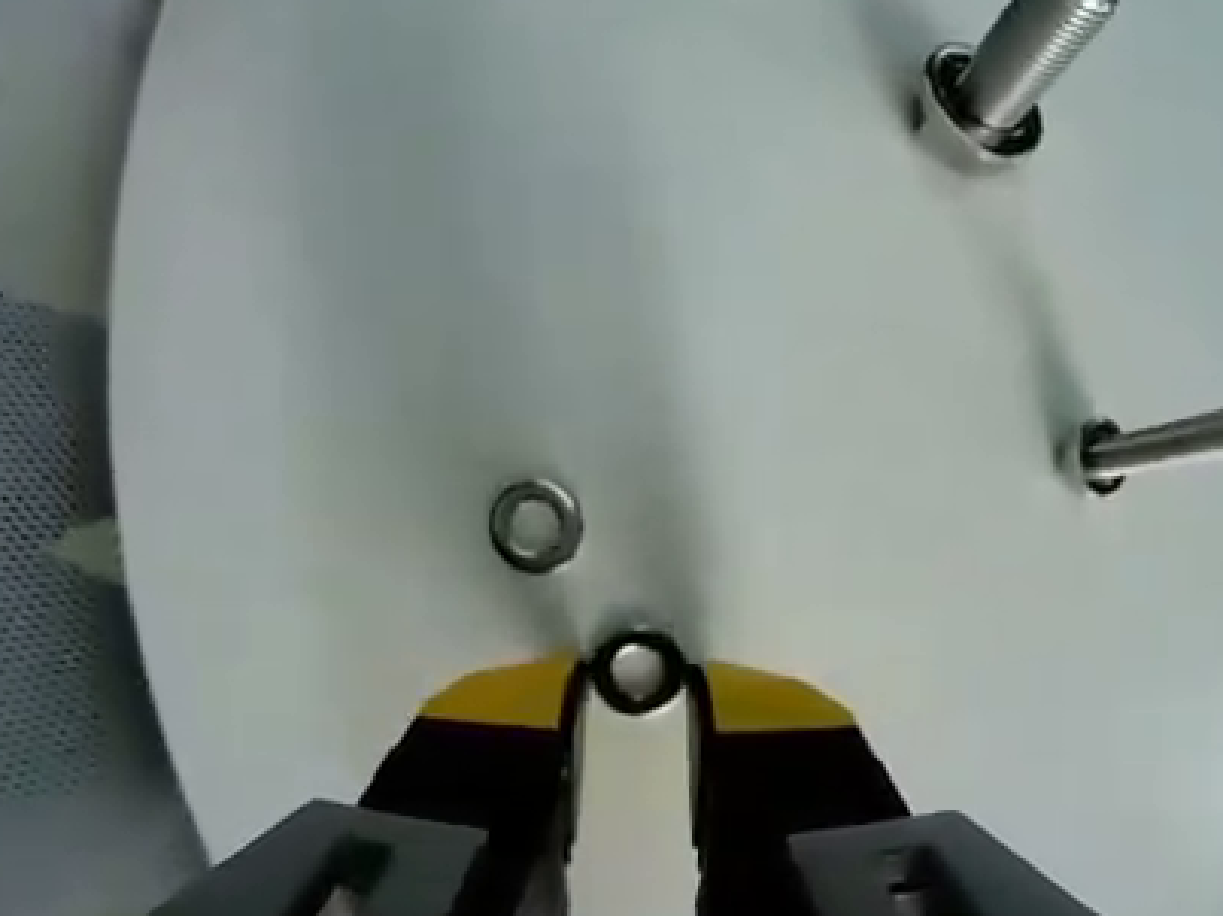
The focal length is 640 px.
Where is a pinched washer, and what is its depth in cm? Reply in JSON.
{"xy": [635, 668], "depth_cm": 12.1}
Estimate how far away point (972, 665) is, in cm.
11.9
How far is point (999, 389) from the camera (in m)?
0.13
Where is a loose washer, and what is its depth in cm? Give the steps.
Pixel: (535, 523)
Edges: (537, 480), (537, 574)
Apparent span = 574 − 480 = 94 px
True span ≈ 1.9 cm
Depth = focal length × true span / apparent span = 640 × 1.9 / 94 = 12.9 cm
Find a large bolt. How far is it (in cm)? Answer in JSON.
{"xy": [1015, 59], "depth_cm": 10.6}
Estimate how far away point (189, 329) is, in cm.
13.9
